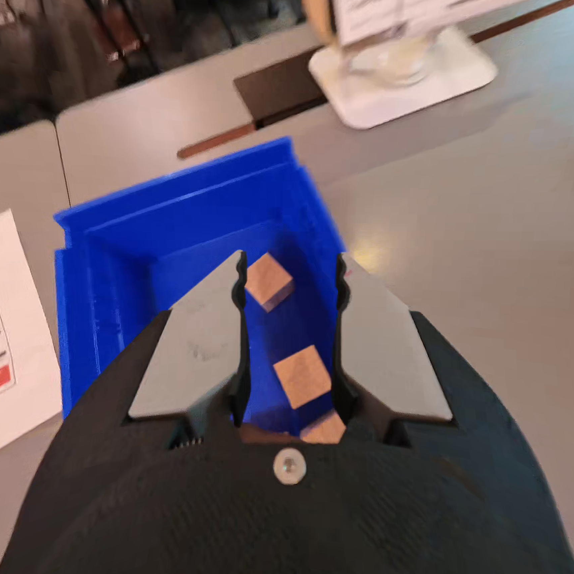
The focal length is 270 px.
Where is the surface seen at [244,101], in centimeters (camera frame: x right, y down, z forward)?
(-6.2, -27.3, 38.9)

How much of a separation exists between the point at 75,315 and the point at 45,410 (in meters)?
0.15

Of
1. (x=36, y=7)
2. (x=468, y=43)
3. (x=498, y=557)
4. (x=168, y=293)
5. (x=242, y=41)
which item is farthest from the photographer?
(x=36, y=7)

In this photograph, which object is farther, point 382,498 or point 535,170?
point 535,170

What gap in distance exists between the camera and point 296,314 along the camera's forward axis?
28.7 centimetres

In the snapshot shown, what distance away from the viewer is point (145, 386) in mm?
69

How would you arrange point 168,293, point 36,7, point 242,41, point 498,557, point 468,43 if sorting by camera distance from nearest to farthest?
point 498,557 < point 168,293 < point 468,43 < point 242,41 < point 36,7

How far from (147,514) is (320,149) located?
384 mm

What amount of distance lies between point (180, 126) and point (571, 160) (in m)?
0.51

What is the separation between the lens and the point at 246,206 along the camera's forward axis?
291 millimetres

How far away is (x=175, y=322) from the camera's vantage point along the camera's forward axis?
0.09 m

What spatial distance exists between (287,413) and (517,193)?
0.36 metres

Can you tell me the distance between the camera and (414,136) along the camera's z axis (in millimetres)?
345

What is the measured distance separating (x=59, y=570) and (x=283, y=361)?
199 millimetres

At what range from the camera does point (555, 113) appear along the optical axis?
0.34 m

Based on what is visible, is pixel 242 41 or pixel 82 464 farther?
pixel 242 41

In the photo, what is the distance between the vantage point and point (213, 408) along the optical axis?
0.222 ft

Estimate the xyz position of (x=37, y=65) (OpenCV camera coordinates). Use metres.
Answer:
(-1.536, -1.362, 1.642)

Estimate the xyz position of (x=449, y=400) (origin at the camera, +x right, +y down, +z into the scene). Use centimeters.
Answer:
(3.9, 2.7, 6.5)

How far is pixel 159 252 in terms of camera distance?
0.31 meters

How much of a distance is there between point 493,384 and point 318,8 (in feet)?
1.19

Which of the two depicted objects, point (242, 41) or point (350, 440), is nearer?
point (350, 440)

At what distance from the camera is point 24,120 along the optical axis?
1.49 meters
